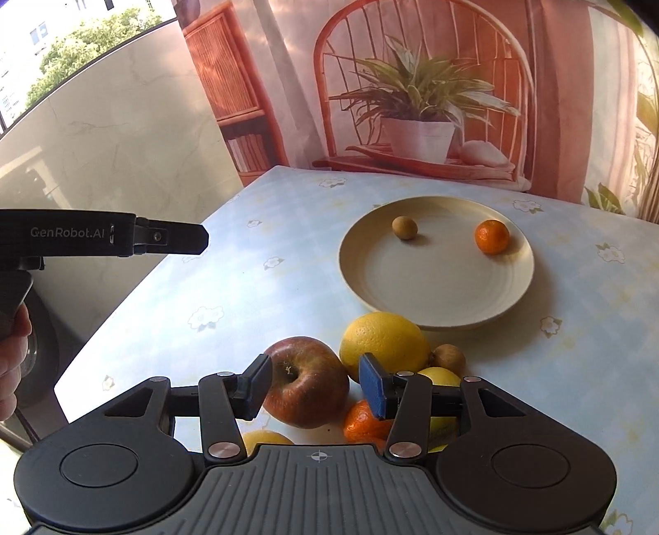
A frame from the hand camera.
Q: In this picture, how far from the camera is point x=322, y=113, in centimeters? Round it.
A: 59
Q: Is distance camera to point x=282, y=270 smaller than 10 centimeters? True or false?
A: False
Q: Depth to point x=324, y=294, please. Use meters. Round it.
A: 0.32
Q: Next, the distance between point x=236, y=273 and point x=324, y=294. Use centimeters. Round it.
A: 13
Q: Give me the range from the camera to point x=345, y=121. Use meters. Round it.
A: 0.58
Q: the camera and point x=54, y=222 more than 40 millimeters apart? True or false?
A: True
